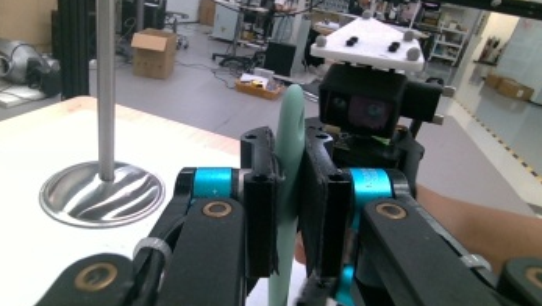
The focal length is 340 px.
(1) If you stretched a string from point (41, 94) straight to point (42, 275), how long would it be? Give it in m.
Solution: 2.08 m
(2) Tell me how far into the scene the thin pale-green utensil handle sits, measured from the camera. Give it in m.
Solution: Depth: 0.10 m.
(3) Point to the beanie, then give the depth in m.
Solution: No beanie in view, so I can't say.
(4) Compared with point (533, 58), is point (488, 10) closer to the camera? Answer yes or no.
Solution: Yes
